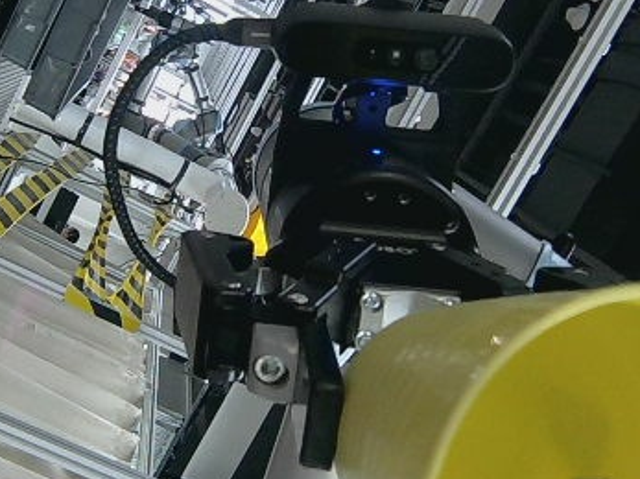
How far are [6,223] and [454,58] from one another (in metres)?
2.037

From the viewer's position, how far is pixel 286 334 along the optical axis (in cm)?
21.4

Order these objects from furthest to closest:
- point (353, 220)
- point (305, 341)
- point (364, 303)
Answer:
point (353, 220)
point (364, 303)
point (305, 341)

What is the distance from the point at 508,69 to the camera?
319mm

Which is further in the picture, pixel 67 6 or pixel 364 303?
pixel 67 6

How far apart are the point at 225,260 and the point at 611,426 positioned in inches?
5.04

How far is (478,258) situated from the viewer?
10.98 inches

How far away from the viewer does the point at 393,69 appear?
312 millimetres

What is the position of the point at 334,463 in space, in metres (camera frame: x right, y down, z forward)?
(0.003, 0.049, 0.190)

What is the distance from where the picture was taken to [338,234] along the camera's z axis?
11.55 inches

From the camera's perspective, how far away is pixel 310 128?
0.346 meters

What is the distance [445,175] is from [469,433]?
0.636 feet

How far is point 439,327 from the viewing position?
16.0cm

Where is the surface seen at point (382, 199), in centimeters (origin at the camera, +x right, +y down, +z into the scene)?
(2.1, -1.4, 29.8)

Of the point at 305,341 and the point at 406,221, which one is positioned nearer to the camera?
the point at 305,341

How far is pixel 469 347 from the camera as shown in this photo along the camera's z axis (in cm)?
13.5

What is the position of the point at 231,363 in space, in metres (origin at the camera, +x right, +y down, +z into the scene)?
(-0.023, 0.032, 0.224)

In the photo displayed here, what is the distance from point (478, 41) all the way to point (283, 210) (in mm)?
93

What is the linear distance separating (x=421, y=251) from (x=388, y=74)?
7.3 cm

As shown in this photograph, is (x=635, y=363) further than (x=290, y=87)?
No

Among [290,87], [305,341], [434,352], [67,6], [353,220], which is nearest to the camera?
[434,352]

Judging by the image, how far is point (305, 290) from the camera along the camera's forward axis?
0.235m

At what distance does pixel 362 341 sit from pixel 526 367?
96mm
